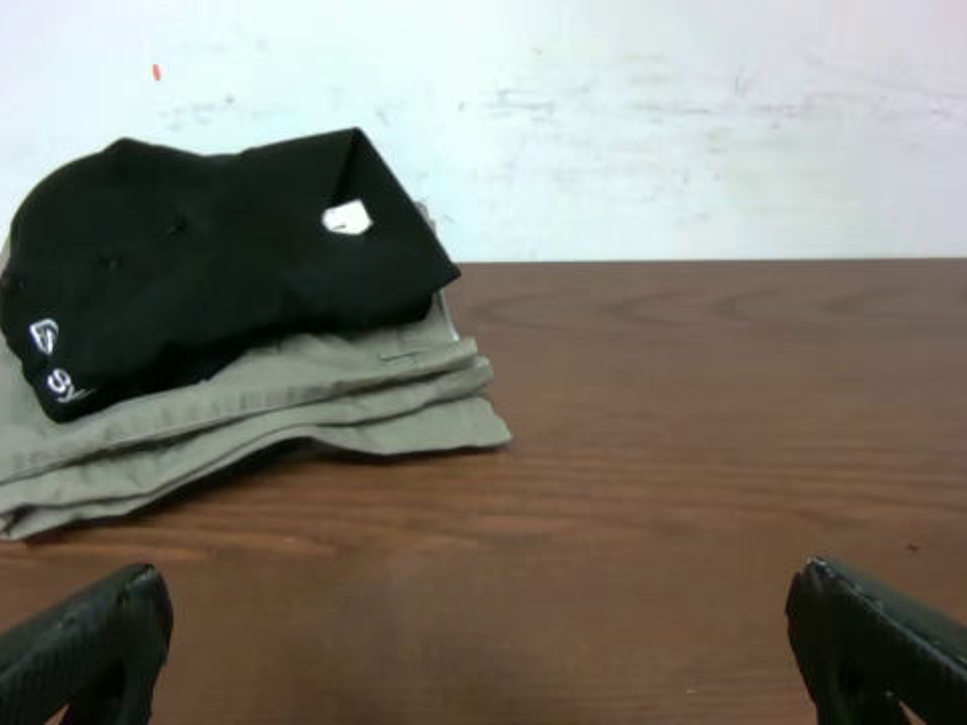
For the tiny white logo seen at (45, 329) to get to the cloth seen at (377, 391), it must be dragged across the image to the right.
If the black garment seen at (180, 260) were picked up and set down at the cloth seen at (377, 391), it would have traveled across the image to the right.
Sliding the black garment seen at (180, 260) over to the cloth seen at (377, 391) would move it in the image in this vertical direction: down.
